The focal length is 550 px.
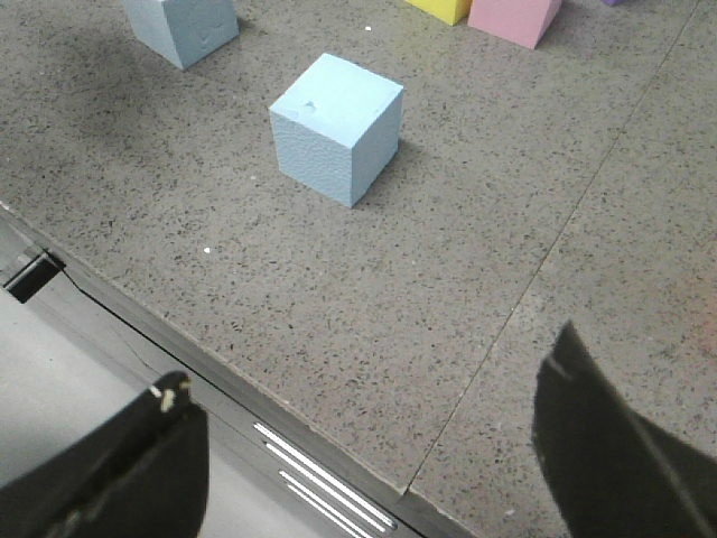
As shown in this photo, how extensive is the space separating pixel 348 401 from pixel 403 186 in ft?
0.502

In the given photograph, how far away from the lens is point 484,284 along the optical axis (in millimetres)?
339

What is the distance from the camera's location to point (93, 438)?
0.283 feet

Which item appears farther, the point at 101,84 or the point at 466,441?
the point at 101,84

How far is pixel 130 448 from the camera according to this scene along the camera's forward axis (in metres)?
0.085

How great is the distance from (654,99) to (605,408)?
16.21 inches

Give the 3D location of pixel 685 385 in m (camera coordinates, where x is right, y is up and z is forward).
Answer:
(0.183, -0.071, 0.309)

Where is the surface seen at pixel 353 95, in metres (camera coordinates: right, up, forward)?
(-0.001, 0.097, 0.336)

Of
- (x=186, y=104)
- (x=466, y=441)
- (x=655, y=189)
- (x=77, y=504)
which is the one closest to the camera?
(x=77, y=504)

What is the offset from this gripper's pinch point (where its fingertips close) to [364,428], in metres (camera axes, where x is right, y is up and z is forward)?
(0.002, -0.059, 0.176)

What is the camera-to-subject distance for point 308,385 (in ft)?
0.997

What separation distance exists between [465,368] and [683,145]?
0.802ft

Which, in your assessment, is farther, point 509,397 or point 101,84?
point 101,84

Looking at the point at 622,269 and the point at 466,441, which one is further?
the point at 622,269

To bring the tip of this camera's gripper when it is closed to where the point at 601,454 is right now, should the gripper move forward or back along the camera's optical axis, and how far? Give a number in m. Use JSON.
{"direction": "back", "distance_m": 0.030}

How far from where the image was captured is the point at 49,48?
1.453 ft

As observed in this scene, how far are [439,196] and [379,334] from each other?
0.360ft

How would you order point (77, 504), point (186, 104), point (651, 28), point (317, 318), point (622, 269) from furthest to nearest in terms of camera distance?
point (651, 28), point (186, 104), point (622, 269), point (317, 318), point (77, 504)

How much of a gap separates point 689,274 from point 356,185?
0.704 feet

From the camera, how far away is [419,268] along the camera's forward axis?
0.344 metres

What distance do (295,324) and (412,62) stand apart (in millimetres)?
243

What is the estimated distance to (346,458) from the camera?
0.962 ft

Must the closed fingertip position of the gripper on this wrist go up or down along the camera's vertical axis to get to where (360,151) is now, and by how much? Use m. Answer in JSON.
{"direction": "up", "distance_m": 0.094}

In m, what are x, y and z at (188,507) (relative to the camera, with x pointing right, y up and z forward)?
(-0.032, -0.048, 0.107)

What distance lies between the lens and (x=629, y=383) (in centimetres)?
30.8

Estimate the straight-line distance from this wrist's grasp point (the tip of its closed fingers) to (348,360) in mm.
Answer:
197

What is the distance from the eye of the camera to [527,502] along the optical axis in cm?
27.5
